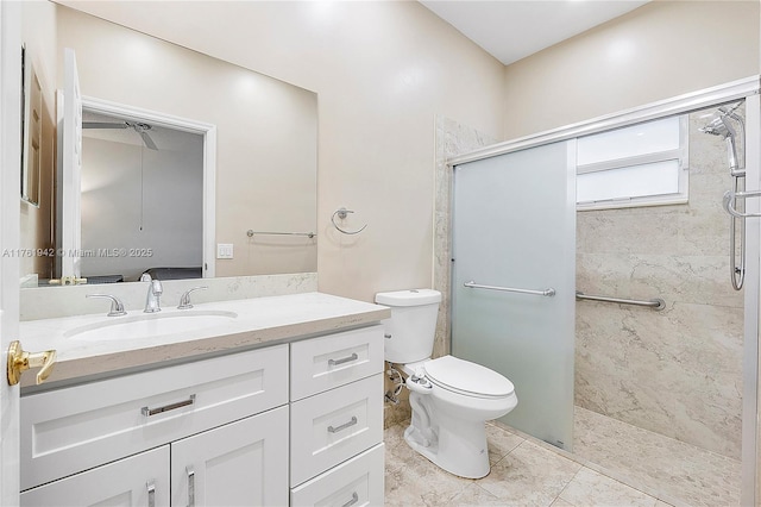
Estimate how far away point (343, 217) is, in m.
1.764
